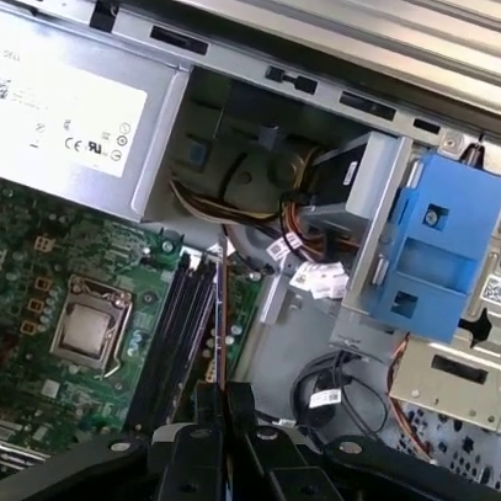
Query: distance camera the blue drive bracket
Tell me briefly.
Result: Measured from the camera, the blue drive bracket is 0.227 metres away.
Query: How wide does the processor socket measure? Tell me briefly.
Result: To grasp the processor socket, the gripper must open about 0.050 metres.
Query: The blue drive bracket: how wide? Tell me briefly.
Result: The blue drive bracket is roughly 0.043 metres across.
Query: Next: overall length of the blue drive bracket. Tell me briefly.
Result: The estimate for the length of the blue drive bracket is 0.081 metres.
